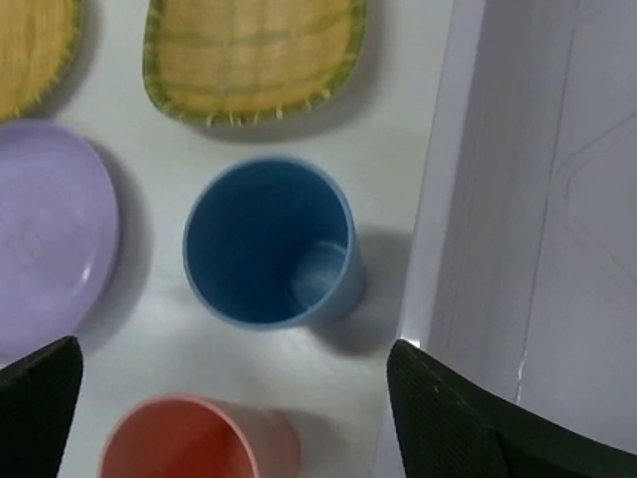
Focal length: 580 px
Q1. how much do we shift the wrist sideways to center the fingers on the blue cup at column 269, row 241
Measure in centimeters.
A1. 1.4 cm right

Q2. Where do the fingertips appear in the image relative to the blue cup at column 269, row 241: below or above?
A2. below

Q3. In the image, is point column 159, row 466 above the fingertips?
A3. no

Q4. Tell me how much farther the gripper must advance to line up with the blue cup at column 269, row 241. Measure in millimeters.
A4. 171 mm

